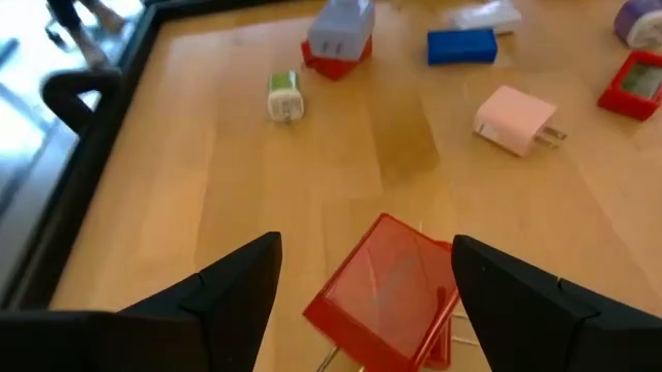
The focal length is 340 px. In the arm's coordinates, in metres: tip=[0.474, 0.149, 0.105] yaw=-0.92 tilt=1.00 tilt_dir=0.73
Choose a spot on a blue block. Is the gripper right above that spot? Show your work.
Blue block: pixel (458, 45)
Going straight down, the gripper lands at: (376, 332)
Offset right in the image ≈ 0.097 m
Offset up in the image ≈ 0.244 m
Image right, in the arm's axes = (cos(yaw), sin(yaw)) = (cos(-0.92), sin(-0.92)) = (0.606, -0.796)
Image up, in the arm's axes = (-sin(yaw), cos(yaw)) = (0.796, 0.606)
Move = offset right · image right + offset up · image up = 0.097 · (0.606, -0.796) + 0.244 · (0.796, 0.606) = (0.253, 0.071) m
Target = tip + move = (0.474, 0.149) + (0.253, 0.071) = (0.727, 0.220) m
Distance to move = √(0.253² + 0.071²) = 0.263 m
Lined up (within 0.02 m)? 0.263 ≥ 0.02, so no
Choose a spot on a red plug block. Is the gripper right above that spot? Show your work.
Red plug block: pixel (334, 67)
Going straight down, the gripper lands at: (376, 332)
Offset right in the image ≈ -0.021 m
Offset up in the image ≈ 0.232 m
Image right, in the arm's axes = (cos(yaw), sin(yaw)) = (cos(-0.92), sin(-0.92)) = (0.606, -0.796)
Image up, in the arm's axes = (-sin(yaw), cos(yaw)) = (0.796, 0.606)
Move = offset right · image right + offset up · image up = -0.021 · (0.606, -0.796) + 0.232 · (0.796, 0.606) = (0.172, 0.157) m
Target = tip + move = (0.474, 0.149) + (0.172, 0.157) = (0.646, 0.306) m
Distance to move = √(0.172² + 0.157²) = 0.233 m
Lined up (within 0.02 m)? 0.233 ≥ 0.02, so no
